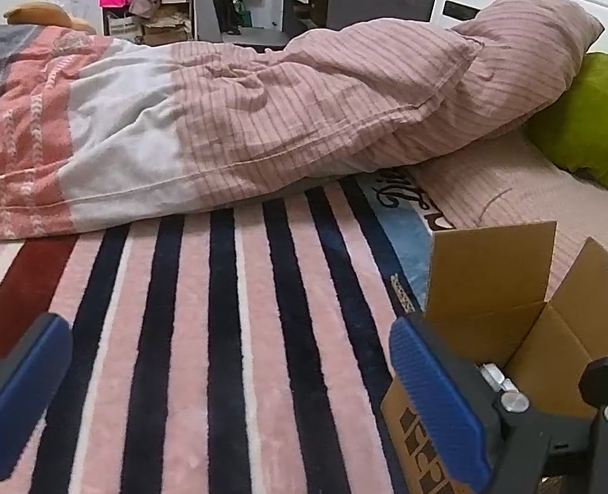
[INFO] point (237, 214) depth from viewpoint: 55.4 cm
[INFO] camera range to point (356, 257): 50.9 cm
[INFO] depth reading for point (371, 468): 29.4 cm
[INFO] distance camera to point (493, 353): 33.1 cm
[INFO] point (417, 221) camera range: 58.4 cm
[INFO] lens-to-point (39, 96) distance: 42.7 cm
